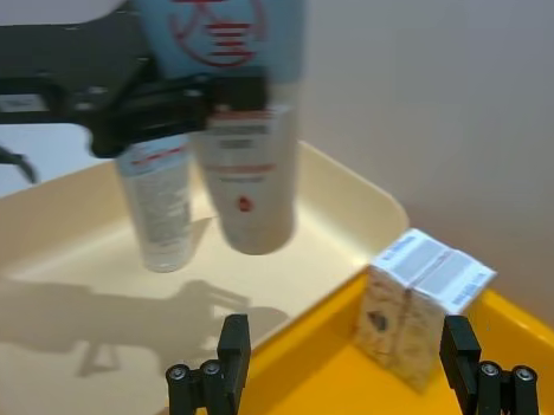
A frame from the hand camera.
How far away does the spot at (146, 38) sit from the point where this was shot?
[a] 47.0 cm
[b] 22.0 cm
[b] 22.0 cm
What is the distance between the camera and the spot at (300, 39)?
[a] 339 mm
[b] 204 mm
[b] 204 mm
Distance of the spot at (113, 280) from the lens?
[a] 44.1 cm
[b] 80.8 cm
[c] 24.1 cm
[a] 44.1 cm
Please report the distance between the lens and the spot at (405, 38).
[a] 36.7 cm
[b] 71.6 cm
[a] 36.7 cm
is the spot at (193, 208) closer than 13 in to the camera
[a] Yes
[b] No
[b] No
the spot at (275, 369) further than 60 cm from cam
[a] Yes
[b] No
[b] No
